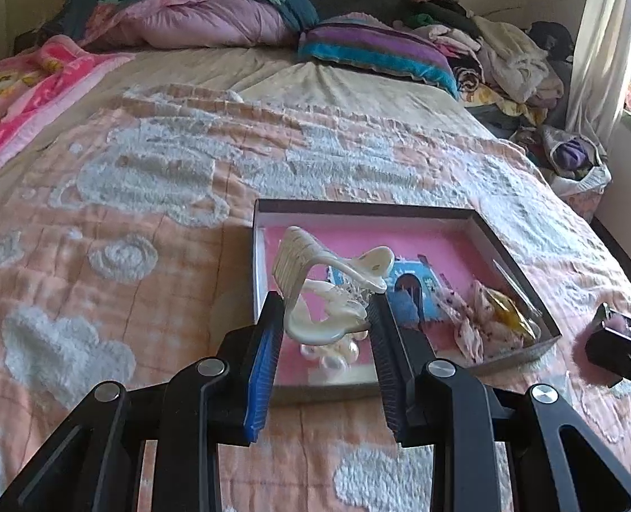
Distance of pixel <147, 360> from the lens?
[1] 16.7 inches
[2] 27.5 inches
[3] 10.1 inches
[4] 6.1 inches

[3]

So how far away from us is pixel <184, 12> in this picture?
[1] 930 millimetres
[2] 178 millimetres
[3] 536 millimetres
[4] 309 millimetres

[1]

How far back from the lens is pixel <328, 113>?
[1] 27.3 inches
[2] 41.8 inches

[1]

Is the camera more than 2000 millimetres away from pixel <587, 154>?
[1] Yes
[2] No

[2]

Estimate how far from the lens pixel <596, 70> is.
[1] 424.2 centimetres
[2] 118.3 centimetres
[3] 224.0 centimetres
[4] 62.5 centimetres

[2]

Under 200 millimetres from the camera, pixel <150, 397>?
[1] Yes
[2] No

[1]

